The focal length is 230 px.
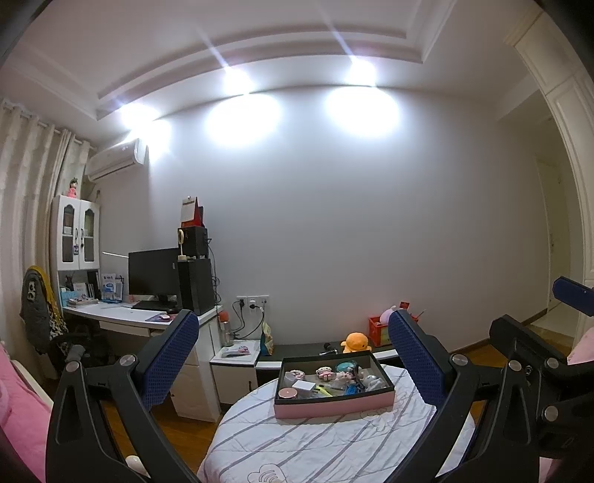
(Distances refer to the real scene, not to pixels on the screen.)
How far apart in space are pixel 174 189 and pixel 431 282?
226.3 centimetres

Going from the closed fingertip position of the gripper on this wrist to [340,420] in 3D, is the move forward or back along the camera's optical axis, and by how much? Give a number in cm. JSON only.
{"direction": "forward", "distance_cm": 25.6}

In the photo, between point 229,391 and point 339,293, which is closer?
point 229,391

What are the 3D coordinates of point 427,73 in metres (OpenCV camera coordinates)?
(1.252, -1.571, 1.376)

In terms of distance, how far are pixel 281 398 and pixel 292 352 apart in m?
1.09

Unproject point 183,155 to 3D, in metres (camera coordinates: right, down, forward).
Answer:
(-0.938, -0.774, 1.739)

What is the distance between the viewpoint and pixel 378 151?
165.1cm

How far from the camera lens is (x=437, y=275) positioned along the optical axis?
157.6 cm

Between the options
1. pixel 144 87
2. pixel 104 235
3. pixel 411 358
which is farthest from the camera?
pixel 104 235

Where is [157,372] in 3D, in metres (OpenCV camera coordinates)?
(-0.053, 0.051, 0.069)

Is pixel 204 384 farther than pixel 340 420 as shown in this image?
Yes

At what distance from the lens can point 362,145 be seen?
1660 millimetres

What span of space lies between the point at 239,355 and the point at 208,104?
2129 mm

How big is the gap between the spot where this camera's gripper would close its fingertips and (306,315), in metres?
1.56

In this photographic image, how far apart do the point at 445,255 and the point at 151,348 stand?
2.01m

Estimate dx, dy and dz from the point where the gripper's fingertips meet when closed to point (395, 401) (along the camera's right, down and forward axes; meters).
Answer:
(0.253, 0.343, 0.282)

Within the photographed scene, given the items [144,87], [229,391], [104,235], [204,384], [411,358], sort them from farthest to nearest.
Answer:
[104,235] → [144,87] → [229,391] → [204,384] → [411,358]

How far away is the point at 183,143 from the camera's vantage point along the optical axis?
1.75 metres

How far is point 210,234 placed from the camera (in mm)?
1682

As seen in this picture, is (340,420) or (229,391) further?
(229,391)

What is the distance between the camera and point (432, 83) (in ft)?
4.92

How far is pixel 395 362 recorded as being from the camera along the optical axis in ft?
3.89

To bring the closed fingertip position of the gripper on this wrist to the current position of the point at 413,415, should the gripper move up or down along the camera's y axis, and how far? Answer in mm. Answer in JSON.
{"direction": "down", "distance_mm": 338}

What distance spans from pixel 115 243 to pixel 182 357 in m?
2.35

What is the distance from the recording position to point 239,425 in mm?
381

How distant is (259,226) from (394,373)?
4.411ft

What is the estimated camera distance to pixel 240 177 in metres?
1.69
